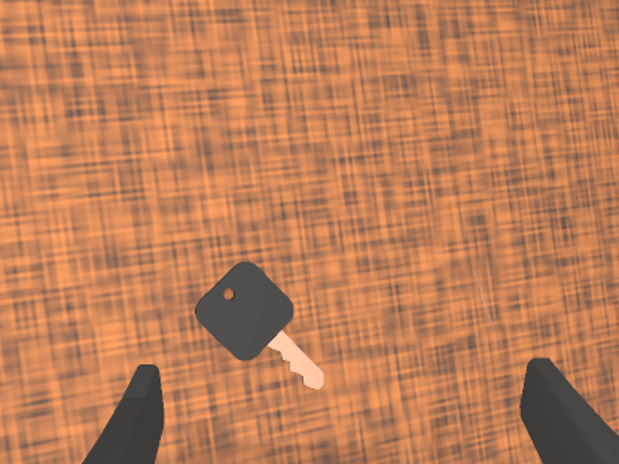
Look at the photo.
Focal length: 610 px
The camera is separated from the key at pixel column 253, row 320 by 0.210 m.
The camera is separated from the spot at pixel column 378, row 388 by 0.225 m.
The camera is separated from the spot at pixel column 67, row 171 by 0.200 m.
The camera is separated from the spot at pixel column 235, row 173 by 0.215 m.
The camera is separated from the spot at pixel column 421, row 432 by 0.229 m.
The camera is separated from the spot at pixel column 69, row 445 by 0.195 m.
